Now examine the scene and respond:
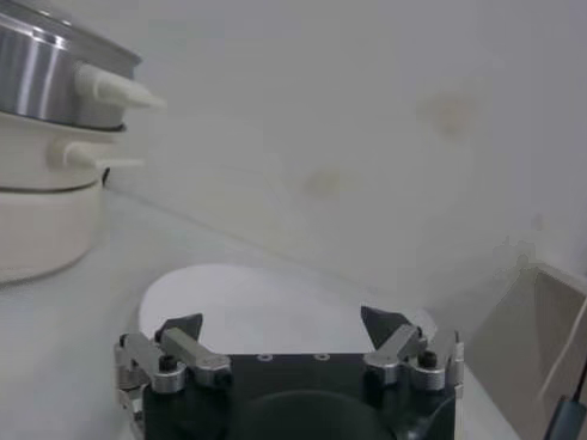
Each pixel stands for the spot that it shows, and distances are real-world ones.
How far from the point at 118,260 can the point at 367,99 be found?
45.0 cm

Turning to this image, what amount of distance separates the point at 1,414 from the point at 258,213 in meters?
0.498

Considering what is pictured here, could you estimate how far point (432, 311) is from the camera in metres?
0.720

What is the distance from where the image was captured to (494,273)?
70.8 centimetres

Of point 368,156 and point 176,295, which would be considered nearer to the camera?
point 176,295

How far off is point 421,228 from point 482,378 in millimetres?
312

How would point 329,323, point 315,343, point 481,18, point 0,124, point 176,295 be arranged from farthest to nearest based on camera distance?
1. point 481,18
2. point 329,323
3. point 315,343
4. point 176,295
5. point 0,124

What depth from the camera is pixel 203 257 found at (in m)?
0.554

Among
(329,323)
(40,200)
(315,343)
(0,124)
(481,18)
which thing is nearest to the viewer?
(0,124)

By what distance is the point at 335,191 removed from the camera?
0.677 meters

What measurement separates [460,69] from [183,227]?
50.8cm

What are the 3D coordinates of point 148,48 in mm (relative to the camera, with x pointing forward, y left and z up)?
(633, 238, 281)

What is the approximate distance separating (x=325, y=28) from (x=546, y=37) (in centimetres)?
33.9

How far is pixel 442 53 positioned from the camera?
63.5cm

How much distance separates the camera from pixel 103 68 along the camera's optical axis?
1.048 feet

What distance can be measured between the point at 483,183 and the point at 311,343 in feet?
1.422

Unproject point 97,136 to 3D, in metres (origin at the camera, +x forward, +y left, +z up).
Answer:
(0.331, 0.170, 0.072)

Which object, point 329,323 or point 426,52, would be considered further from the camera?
point 426,52

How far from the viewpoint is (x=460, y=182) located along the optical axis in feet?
2.217

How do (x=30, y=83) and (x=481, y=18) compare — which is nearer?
(x=30, y=83)

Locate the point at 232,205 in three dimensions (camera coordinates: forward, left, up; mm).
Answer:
(681, 107, 26)

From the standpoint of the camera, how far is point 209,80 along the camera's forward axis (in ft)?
2.103

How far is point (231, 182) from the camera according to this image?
0.673m
